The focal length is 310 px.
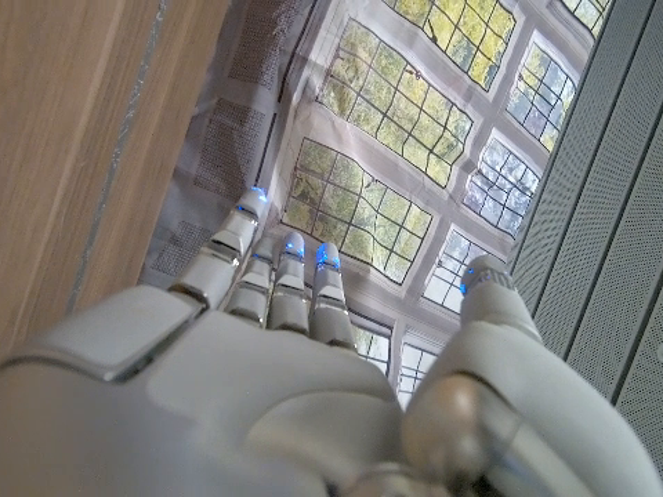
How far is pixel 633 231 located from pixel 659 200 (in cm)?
12.2

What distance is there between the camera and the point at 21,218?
22.6cm

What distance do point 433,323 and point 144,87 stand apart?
0.715 m

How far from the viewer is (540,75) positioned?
0.767 m

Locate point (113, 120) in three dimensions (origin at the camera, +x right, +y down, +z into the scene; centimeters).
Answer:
(-22.5, -12.2, 31.4)

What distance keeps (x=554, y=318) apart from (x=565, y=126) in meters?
0.951

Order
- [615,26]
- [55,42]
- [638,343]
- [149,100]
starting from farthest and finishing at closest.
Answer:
[615,26] → [638,343] → [149,100] → [55,42]

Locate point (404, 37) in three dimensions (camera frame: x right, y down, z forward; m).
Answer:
(0.142, -0.383, 0.625)

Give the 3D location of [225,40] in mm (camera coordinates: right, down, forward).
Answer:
(-203, -366, 593)

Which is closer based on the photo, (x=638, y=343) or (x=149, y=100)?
(x=149, y=100)

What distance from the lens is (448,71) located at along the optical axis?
675mm

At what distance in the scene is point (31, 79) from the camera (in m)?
0.197

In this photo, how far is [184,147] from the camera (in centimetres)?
59.4

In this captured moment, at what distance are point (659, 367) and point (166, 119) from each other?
5.050ft

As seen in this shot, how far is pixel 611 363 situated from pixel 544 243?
581mm

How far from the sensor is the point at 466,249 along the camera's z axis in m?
0.763

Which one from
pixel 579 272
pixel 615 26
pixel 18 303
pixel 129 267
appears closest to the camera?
pixel 18 303

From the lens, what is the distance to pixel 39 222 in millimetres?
248

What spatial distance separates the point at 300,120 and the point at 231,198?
19.4 centimetres

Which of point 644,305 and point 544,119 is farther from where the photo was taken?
point 644,305

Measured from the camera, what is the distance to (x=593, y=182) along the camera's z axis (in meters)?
1.444

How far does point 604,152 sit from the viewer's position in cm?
144.3

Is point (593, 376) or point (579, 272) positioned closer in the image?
point (593, 376)
